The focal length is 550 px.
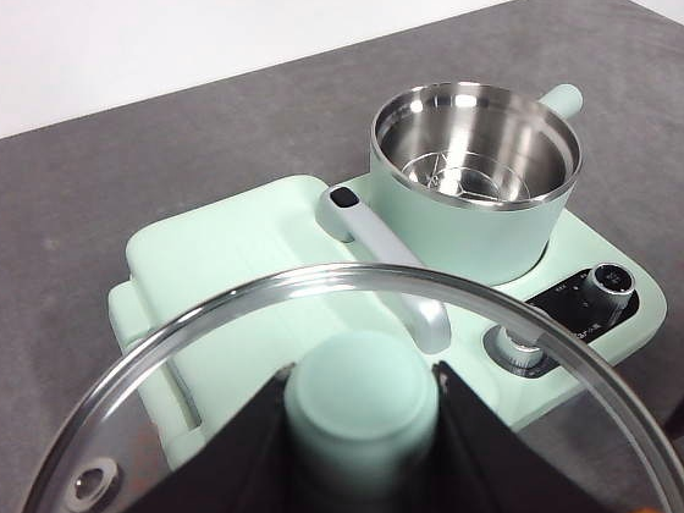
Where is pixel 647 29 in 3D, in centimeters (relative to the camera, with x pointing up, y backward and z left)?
(35.4, -84.9, -47.7)

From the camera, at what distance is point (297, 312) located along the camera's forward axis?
1.203 feet

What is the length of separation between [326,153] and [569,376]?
14.44 inches

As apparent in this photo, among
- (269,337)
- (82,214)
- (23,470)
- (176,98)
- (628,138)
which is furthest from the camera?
(176,98)

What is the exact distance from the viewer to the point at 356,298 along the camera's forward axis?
1.273ft

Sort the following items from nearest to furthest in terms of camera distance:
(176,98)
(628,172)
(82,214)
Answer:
(82,214)
(628,172)
(176,98)

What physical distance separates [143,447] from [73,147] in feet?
1.42

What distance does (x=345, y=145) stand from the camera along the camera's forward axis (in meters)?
0.64

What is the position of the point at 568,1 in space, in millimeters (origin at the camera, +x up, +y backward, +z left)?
(425, -913, -378)

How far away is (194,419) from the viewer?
333 mm

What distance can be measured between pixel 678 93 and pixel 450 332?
602 millimetres

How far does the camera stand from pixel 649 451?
0.14 m

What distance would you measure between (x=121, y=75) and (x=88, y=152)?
108mm

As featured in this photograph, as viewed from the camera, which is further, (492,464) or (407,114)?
(407,114)

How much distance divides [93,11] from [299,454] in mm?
643

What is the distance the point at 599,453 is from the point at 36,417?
15.95 inches

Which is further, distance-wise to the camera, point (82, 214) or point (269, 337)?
point (82, 214)

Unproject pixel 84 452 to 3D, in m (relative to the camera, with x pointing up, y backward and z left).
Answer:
(-0.052, -0.151, 0.068)

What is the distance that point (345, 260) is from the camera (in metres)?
0.40

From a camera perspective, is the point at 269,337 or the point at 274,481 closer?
the point at 274,481

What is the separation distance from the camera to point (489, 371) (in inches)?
13.49

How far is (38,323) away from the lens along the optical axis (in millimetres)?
468

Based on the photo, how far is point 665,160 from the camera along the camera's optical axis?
2.063 feet
